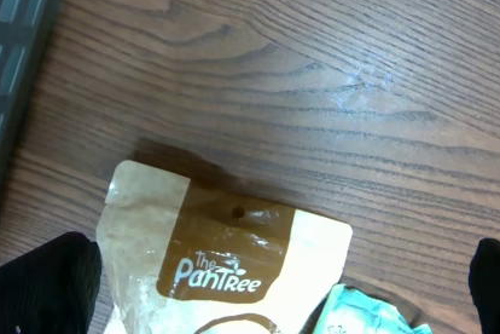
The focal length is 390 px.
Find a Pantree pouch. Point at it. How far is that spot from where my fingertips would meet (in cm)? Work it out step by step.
Where the fingertips would meet: at (277, 256), depth: about 9.5 cm
Pantree pouch: at (224, 260), depth: about 22.8 cm
Ahead = object depth - fingertip depth = 22.8 - 9.5 = 13.3 cm
Right of the fingertips: about -3.2 cm
Down from the fingertips: about 5.0 cm
Distance = sqrt(ahead^2 + right^2 + down^2) = sqrt(13.3^2 + (-3.2)^2 + 5.0^2) = 14.6 cm
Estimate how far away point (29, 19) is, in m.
0.189
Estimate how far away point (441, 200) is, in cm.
26.7
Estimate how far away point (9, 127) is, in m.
0.211
